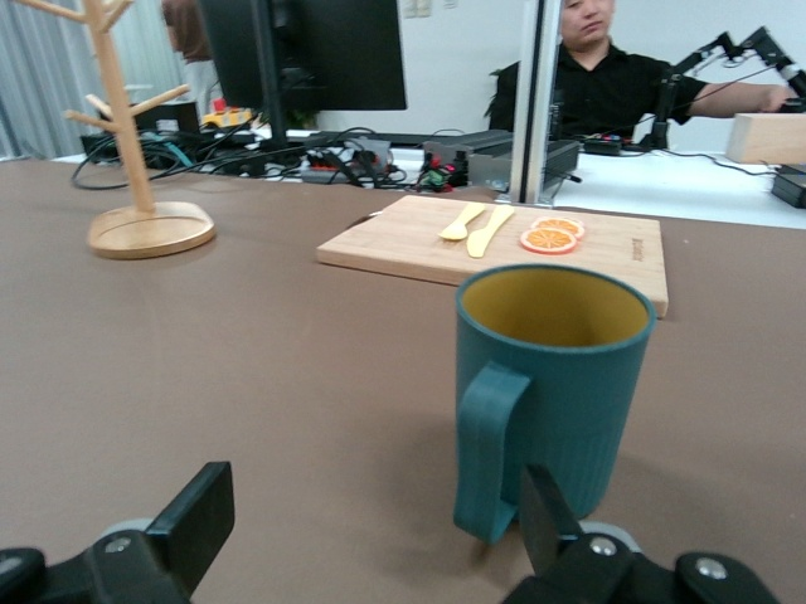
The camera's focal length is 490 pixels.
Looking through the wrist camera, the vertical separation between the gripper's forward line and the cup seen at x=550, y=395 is 1.1 inches up.
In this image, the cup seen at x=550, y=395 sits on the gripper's right.
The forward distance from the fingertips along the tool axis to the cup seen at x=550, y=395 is 0.7 inches.
